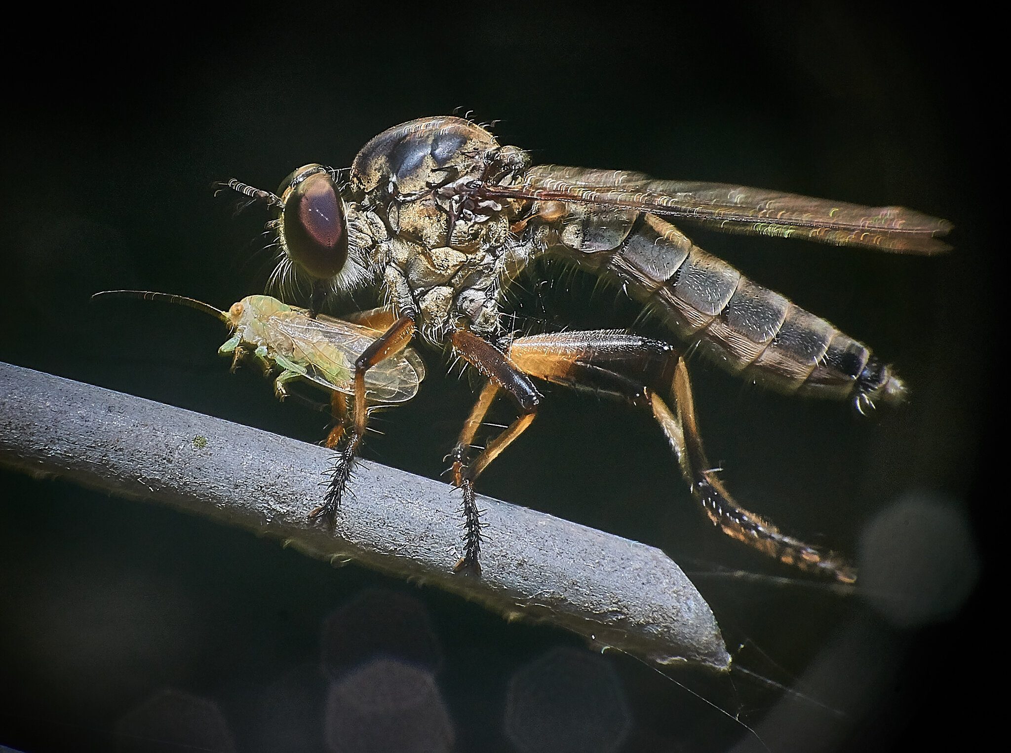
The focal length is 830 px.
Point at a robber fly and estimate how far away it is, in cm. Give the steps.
Pixel: (597, 222)
Opposite edges: (233, 187), (900, 379)
Apparent size = √((900 - 233)² + (379 - 187)²) = 694 px
Real size ≈ 1.4 cm
Depth = focal length · real size / apparent size = 830 · 1.4 / 694 = 1.7 cm
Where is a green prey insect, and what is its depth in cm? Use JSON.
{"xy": [307, 354], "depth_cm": 1.7}
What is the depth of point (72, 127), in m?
0.014
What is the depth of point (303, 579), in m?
0.015
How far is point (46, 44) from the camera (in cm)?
1.4
